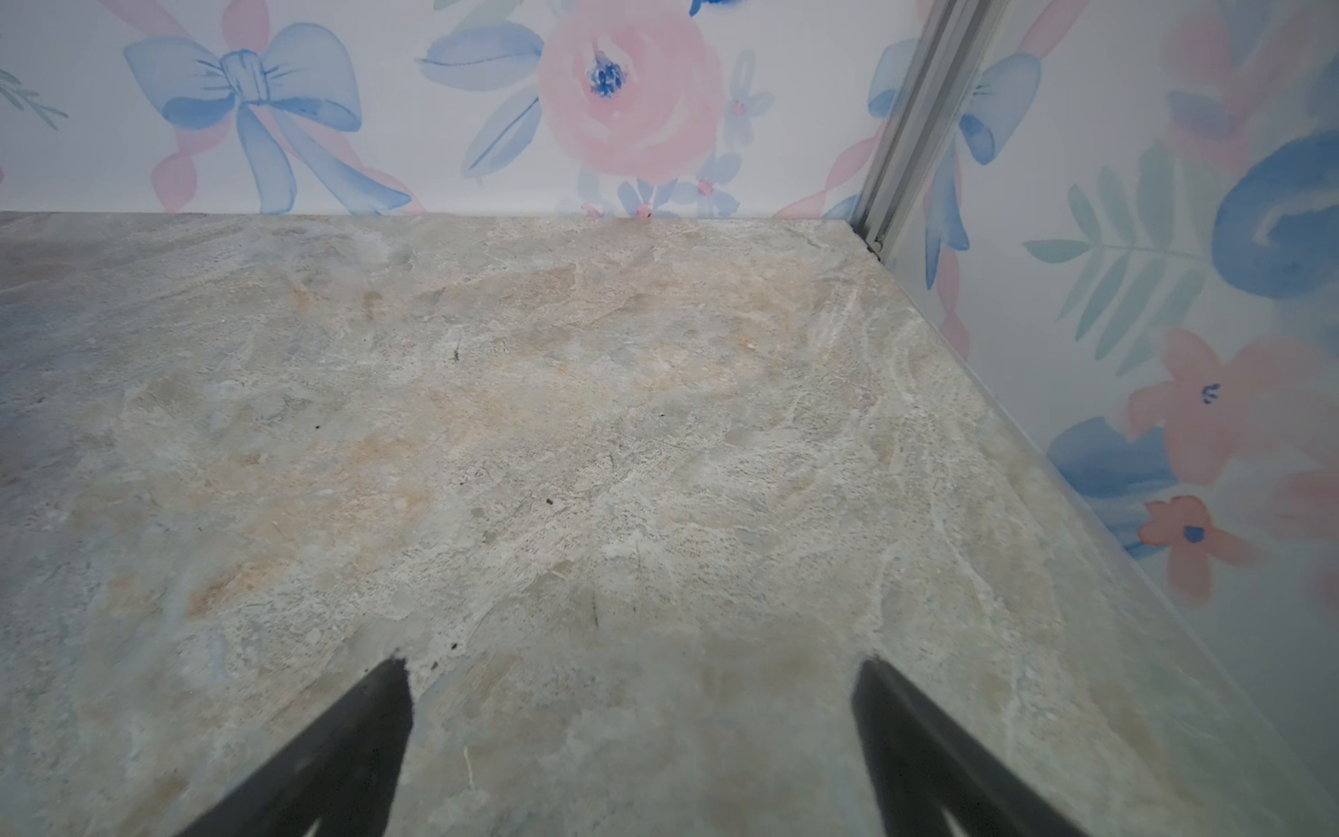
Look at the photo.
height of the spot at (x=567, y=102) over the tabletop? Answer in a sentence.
Its height is 7.3 centimetres.
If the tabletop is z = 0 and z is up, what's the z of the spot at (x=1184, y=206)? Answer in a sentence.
Its height is 9.3 centimetres.
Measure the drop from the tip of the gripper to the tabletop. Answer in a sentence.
The drop is 7.8 centimetres.
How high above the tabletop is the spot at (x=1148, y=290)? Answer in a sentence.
It's 5.9 centimetres up.
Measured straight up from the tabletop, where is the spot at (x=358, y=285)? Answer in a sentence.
Its height is 0.0 centimetres.
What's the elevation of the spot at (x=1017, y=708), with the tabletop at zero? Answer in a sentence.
Its height is 0.0 centimetres.
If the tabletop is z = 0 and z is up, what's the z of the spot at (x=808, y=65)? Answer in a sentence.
Its height is 9.8 centimetres.
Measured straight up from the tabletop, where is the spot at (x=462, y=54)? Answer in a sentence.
Its height is 9.8 centimetres.
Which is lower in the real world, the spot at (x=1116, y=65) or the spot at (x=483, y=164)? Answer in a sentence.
It's the spot at (x=483, y=164).
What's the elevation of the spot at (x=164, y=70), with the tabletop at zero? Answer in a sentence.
Its height is 8.6 centimetres.
